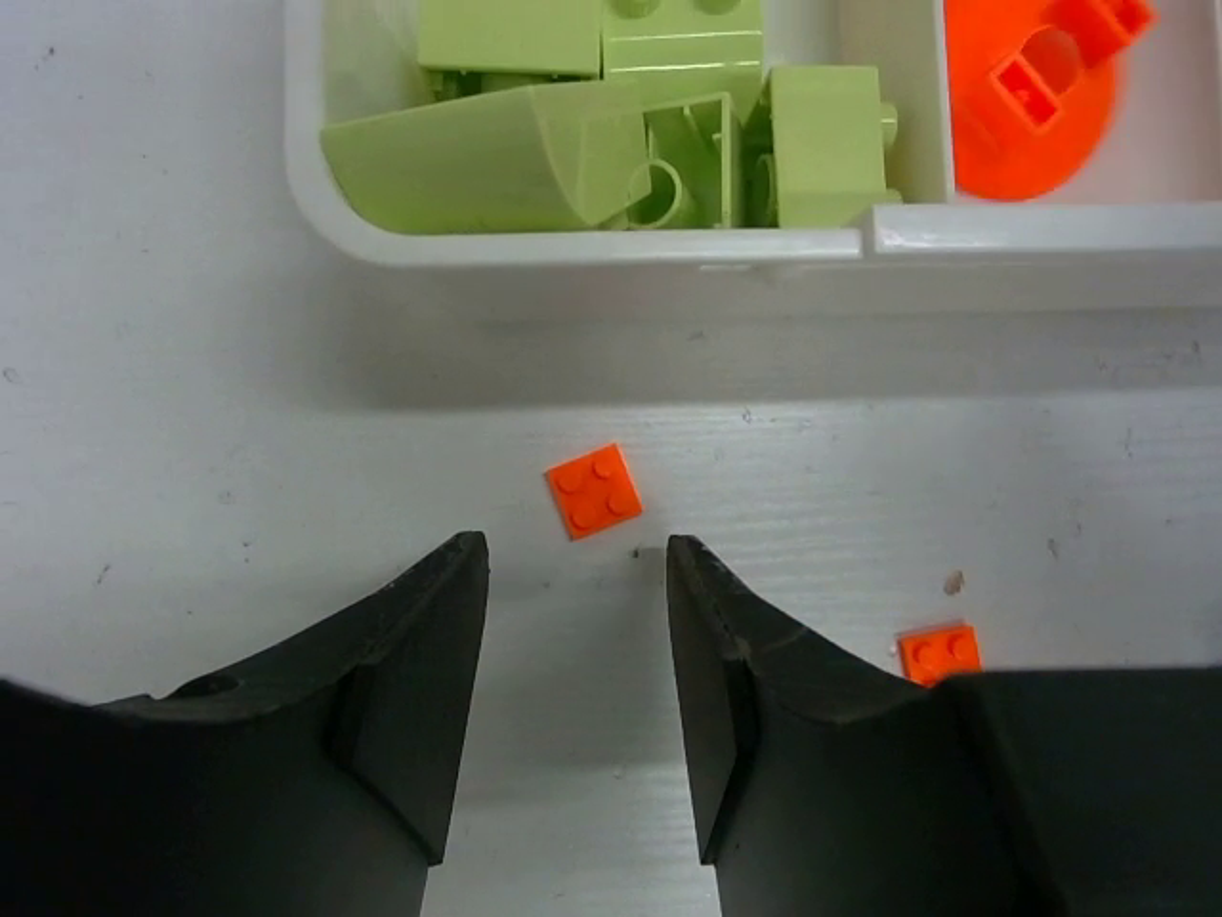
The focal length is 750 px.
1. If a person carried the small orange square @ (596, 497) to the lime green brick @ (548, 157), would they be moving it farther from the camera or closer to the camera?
closer
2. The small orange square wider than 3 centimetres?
nope
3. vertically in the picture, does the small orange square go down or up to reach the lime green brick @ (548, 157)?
up
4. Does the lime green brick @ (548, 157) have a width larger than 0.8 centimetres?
yep
